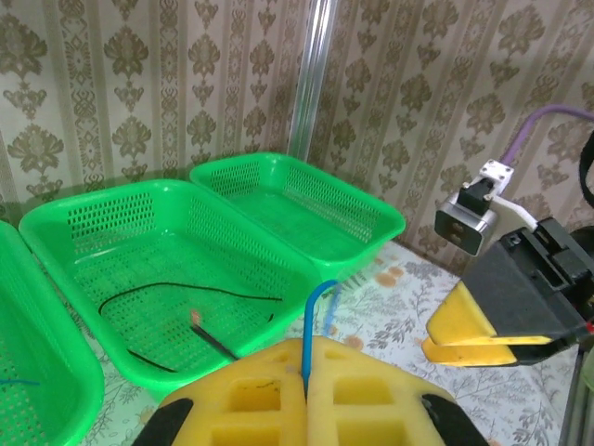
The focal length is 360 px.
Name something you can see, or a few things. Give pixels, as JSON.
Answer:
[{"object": "blue cable", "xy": [308, 316]}]

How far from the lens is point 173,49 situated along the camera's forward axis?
598 mm

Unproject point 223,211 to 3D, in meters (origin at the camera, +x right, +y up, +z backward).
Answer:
(-0.124, 0.020, -0.584)

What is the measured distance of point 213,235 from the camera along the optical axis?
1.984ft

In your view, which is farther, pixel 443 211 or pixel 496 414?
pixel 496 414

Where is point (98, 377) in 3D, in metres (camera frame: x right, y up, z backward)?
(-0.172, -0.131, -0.306)

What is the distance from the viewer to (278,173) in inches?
32.84

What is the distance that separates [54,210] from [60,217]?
0.01 m

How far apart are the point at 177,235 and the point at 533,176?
0.64 m

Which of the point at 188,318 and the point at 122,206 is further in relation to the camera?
the point at 122,206

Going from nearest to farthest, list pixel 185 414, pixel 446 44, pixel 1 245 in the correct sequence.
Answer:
1. pixel 185 414
2. pixel 1 245
3. pixel 446 44

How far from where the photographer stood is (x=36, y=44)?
46.3 centimetres

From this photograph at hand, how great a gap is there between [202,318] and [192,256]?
13.9 cm

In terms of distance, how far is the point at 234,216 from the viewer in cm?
57.0

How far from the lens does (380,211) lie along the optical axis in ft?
2.29

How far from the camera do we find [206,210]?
610 millimetres

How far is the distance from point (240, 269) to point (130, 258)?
0.18m

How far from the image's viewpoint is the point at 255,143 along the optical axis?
84.5cm
